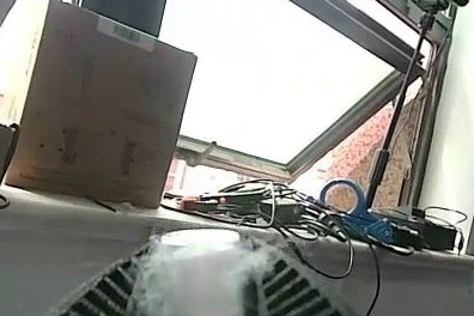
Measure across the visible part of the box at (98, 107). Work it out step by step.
Physical size ≈ 21.0 cm
Edges: (10, 84), (179, 129)
Size in pixels = sqrt((179 - 10)^2 + (129 - 84)^2) = 175 px
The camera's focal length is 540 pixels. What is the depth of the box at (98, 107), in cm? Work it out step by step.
Distance = focal length * physical size / size in pixels = 540 * 21.0 / 175 = 64.8 cm
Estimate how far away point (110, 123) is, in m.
0.637
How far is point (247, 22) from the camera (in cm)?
131.1
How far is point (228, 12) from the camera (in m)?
1.262
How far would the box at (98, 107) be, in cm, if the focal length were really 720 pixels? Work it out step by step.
Distance = focal length * physical size / size in pixels = 720 * 21.0 / 175 = 86.4 cm
